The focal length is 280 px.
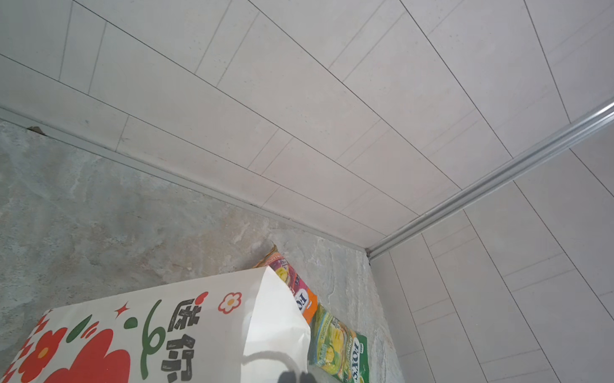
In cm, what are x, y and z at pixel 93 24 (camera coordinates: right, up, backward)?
(-28.7, 20.9, -38.8)

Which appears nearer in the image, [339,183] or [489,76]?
[489,76]

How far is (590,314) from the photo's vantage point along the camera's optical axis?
59.7cm

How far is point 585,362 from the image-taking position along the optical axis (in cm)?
57.4

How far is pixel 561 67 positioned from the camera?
591mm

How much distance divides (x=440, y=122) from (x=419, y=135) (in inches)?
1.79

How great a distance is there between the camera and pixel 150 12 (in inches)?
15.51

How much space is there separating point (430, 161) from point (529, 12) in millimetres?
301

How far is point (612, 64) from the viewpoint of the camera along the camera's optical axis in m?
0.608

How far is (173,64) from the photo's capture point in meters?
0.445

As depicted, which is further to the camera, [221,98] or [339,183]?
[339,183]

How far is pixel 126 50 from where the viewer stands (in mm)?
417

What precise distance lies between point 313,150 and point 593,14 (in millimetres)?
508

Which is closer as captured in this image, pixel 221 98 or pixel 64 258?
pixel 64 258

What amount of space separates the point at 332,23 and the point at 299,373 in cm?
46.6

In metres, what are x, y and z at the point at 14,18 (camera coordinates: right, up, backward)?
(-0.376, 0.207, -0.366)

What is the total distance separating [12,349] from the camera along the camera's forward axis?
10.77 inches

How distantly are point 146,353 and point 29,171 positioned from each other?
1.349 feet

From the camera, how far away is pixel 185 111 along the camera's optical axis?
19.68 inches

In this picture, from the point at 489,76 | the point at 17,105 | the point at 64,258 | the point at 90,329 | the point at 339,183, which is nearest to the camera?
the point at 90,329

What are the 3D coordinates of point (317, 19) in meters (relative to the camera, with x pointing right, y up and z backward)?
(0.014, 0.233, -0.442)

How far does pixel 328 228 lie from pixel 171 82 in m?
0.550

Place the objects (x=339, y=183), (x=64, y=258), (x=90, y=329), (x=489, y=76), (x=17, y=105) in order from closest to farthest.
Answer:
1. (x=90, y=329)
2. (x=64, y=258)
3. (x=17, y=105)
4. (x=489, y=76)
5. (x=339, y=183)
